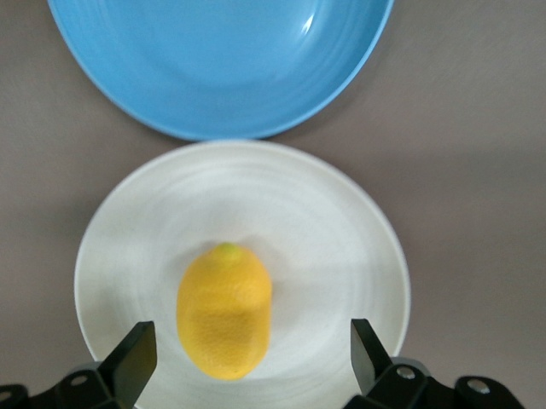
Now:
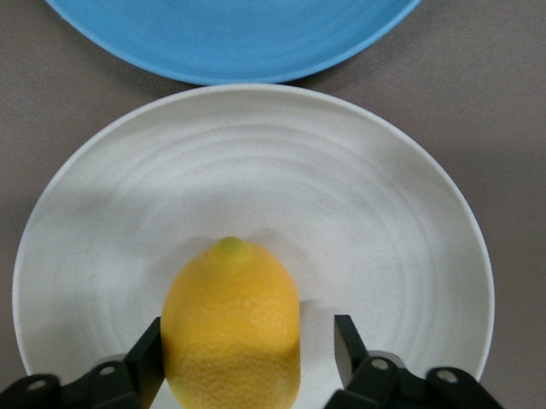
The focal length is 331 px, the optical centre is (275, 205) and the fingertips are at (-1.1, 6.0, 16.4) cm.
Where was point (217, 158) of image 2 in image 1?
[214, 187]
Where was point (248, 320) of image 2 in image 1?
[235, 297]
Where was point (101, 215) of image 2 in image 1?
[133, 226]
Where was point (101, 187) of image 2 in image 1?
[133, 206]
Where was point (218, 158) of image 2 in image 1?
[215, 187]
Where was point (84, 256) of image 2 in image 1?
[121, 257]
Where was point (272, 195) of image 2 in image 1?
[254, 212]
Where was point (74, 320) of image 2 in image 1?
[113, 302]
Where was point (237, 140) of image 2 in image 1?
[229, 174]
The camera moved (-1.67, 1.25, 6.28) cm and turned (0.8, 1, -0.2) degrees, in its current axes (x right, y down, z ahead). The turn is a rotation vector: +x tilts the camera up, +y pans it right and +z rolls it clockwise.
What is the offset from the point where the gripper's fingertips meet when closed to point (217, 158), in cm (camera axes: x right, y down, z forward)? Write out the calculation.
Match in image 1: (214, 187)
Lens distortion: small
Corrected for the turn = (214, 187) rotated by (-0.8, -1, 0.2) degrees = (208, 191)
Disparity in y = 191 - 158 = 33 px
Pixels from centre = 191 - 205 = -14 px
Depth = (focal length * move down - pixels from centre * move ahead) / disparity = (331 * 1.25 - (-14) * 6.28) / 33 = (413.75 - (-87.92)) / 33 = 501.67 / 33 = 15.2 cm
Right of the camera = (x - centre x) * depth / focal length = (217 - 275) * 15.2 / 331 = -2.7 cm
Down from the camera = (y - centre y) * depth / focal length = (158 - 205) * 15.2 / 331 = -2.2 cm
From the fingertips = (right, down, depth) - fingertips = (-2.7, -2.2, 15.2) - (-1.1, 6.0, 16.4) = (-1.6, -8.2, -1.2) cm
Between the fingers? no
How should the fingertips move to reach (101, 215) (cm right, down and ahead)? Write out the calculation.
Match in image 1: (133, 226)
Lens distortion: small
Corrected for the turn = (133, 226) rotated by (-0.8, -1, 0.2) degrees = (126, 230)
Disparity in x = 126 - 101 = 25 px
Pixels from centre = 126 - 275 = -149 px
Depth = (focal length * move right - pixels from centre * move ahead) / disparity = (331 * (-1.67) - (-149) * 6.28) / 25 = (-552.77 - (-935.72)) / 25 = 382.95 / 25 = 15.3 cm
Right of the camera = (x - centre x) * depth / focal length = (101 - 275) * 15.3 / 331 = -8.0 cm
Down from the camera = (y - centre y) * depth / focal length = (215 - 205) * 15.3 / 331 = 0.5 cm
From the fingertips = (right, down, depth) - fingertips = (-8.0, 0.5, 15.3) - (-1.1, 6.0, 16.4) = (-6.9, -5.5, -1.1) cm
Between the fingers? no
